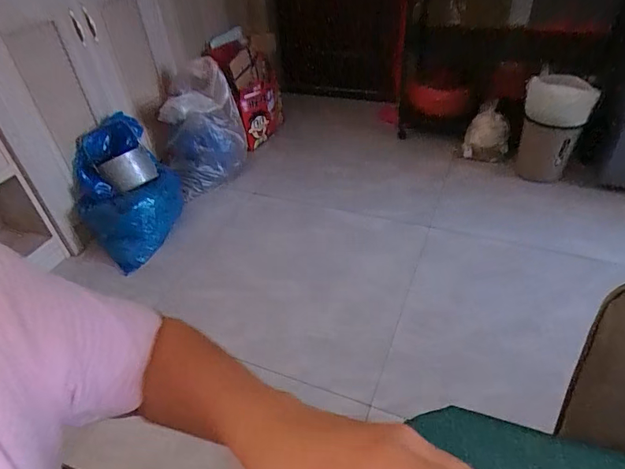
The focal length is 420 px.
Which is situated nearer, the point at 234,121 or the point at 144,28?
the point at 144,28

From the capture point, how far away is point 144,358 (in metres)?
0.313

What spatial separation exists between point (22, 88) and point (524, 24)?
1.940m

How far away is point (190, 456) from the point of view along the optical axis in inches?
39.38

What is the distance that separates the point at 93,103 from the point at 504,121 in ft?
6.445

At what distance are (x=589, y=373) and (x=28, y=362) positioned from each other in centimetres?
42.0

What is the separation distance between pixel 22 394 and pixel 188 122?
1753 mm

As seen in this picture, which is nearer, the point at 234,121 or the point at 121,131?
the point at 121,131

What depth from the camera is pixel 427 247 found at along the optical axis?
1.749 metres

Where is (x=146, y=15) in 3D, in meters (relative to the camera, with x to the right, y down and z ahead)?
(-0.633, -0.835, 1.610)

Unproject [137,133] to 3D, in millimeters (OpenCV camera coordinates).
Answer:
(-679, -392, 1641)

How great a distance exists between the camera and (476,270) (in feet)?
5.303

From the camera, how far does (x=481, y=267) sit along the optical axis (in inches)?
64.00

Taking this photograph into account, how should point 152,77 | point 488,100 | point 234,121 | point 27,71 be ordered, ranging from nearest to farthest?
point 27,71, point 152,77, point 234,121, point 488,100

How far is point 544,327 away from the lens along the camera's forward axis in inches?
58.49

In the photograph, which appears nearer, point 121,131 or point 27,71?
point 27,71

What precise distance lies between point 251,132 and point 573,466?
7.020 feet

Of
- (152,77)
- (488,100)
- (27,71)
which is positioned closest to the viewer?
(27,71)

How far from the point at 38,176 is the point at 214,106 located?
28.18 inches

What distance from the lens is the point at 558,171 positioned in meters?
1.956

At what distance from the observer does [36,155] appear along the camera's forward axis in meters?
1.464

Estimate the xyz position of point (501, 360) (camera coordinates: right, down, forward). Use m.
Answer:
(0.669, 0.445, 1.498)

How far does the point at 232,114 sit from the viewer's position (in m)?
1.874
